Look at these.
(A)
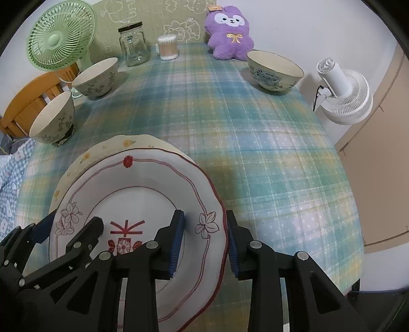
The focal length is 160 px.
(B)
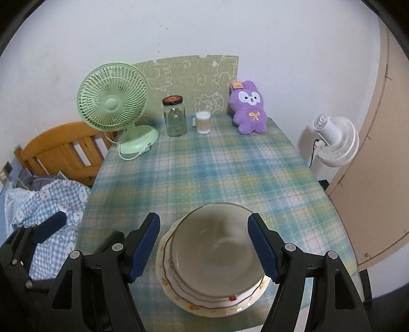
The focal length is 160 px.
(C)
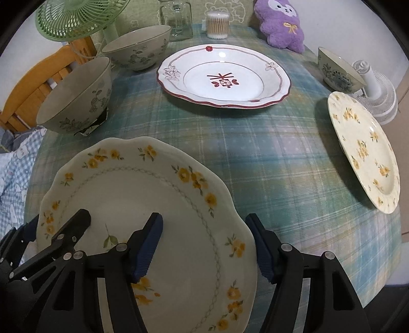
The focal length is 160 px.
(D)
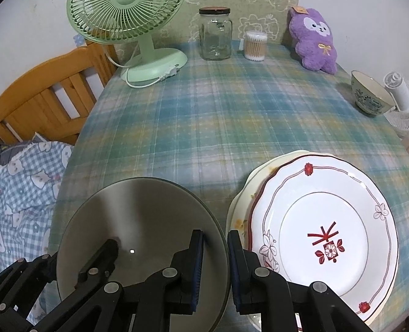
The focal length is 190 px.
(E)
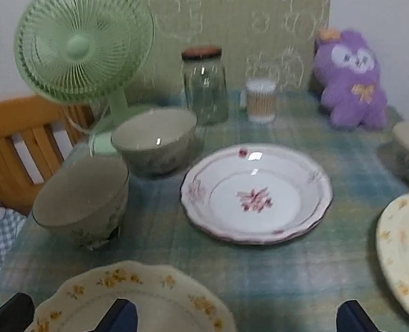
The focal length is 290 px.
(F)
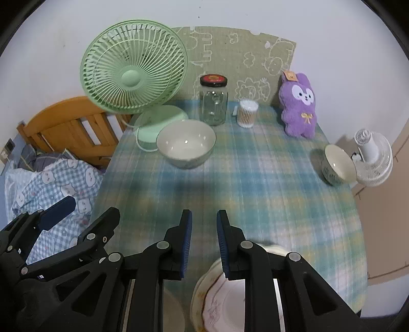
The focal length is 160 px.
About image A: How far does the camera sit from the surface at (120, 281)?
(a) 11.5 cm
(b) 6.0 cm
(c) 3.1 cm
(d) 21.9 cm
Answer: b
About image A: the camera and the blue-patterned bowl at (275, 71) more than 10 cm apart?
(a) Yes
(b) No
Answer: a
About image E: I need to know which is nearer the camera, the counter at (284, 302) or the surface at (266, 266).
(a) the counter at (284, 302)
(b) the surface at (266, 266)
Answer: a
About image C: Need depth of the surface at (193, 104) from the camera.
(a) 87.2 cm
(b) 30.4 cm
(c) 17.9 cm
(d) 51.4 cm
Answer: c
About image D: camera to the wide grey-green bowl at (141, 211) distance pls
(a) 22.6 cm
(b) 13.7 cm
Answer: b
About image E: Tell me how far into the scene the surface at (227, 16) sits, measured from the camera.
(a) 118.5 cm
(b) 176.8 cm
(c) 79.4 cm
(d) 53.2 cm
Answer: d
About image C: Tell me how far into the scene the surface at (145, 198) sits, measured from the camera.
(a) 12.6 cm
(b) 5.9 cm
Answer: a
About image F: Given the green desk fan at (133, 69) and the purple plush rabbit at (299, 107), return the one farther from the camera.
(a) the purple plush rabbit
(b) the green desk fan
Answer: a
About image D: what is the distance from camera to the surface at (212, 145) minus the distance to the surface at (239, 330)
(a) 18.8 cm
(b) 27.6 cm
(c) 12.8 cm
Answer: c
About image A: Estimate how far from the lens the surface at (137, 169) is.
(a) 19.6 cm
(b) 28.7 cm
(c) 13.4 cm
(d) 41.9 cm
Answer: c
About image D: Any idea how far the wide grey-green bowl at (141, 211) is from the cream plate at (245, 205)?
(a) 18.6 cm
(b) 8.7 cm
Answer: b
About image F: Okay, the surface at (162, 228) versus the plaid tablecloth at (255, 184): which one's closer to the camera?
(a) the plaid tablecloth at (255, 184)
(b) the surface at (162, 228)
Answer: b
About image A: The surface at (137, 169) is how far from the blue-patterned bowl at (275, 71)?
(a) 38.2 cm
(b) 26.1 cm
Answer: b
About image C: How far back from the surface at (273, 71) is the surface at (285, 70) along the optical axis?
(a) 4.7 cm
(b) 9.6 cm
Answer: a
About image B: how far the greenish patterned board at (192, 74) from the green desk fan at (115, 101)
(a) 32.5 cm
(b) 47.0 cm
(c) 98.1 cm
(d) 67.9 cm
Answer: a
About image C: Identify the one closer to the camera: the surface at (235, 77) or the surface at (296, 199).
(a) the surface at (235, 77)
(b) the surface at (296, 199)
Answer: b
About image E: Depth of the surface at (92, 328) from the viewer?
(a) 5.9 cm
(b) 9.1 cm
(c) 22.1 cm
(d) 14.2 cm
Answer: c
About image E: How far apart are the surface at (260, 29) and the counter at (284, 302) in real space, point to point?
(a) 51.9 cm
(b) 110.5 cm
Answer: a
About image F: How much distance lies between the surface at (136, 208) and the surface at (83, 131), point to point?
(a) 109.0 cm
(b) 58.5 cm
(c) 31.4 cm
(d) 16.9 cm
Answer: b
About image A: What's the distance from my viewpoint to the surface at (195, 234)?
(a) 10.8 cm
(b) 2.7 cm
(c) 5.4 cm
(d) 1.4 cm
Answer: a
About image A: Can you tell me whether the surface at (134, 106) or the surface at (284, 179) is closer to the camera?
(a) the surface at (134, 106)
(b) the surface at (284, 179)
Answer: b
